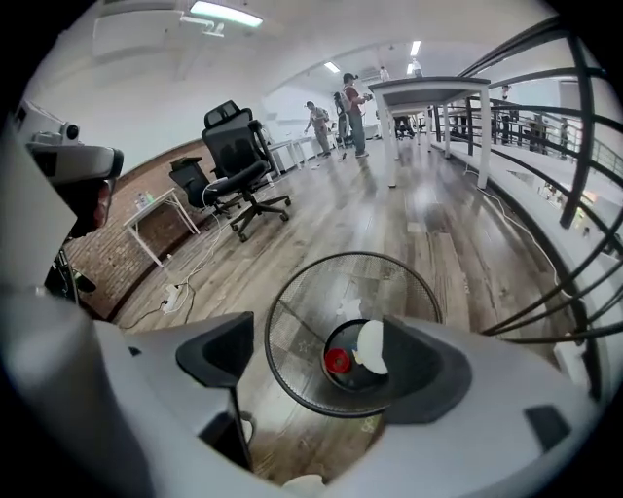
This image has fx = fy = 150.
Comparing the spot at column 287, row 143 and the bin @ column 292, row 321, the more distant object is the spot at column 287, row 143.
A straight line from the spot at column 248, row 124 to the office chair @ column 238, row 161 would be 0.48 m long.
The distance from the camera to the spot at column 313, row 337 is 0.41 m.
